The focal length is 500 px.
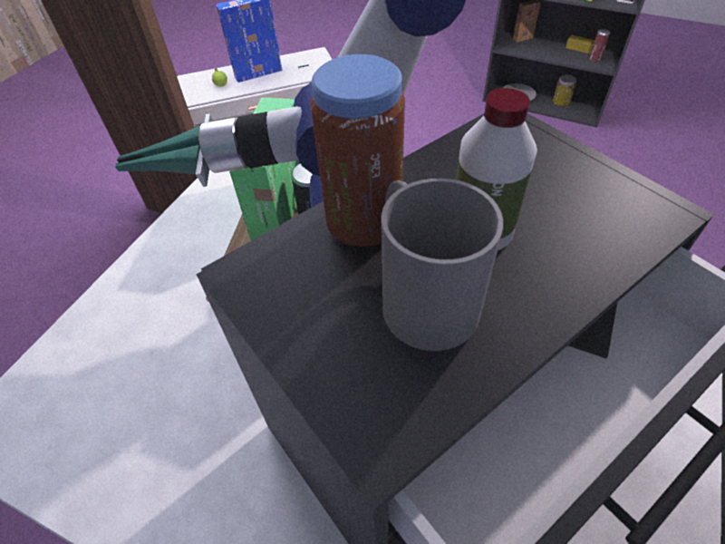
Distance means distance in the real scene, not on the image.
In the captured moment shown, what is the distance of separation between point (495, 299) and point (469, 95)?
2.586 metres

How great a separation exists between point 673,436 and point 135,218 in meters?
2.165

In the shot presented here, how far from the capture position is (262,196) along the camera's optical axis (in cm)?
82.6

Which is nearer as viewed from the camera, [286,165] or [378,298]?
[378,298]

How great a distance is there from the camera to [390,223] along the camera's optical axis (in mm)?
345

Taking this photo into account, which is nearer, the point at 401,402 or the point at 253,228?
the point at 401,402

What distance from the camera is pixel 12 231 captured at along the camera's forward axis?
2.202 metres

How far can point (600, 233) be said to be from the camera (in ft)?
1.451

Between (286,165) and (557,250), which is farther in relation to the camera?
(286,165)

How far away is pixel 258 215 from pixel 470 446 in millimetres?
568

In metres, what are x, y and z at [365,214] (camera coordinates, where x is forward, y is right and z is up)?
(0.406, 0.003, 0.047)

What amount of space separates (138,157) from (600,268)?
1.861ft

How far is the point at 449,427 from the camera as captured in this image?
1.103ft

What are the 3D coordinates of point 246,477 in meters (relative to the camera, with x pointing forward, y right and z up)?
(0.651, -0.152, -0.268)

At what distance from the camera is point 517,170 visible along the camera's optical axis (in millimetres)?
367

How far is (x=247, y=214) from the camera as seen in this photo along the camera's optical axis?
0.866m

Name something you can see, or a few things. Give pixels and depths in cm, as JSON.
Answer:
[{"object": "mug", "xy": [430, 286], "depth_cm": 31.5}, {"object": "jar", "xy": [357, 142], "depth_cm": 35.2}, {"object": "bottle", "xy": [500, 155], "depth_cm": 36.1}]

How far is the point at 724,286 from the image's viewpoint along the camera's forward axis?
447 mm
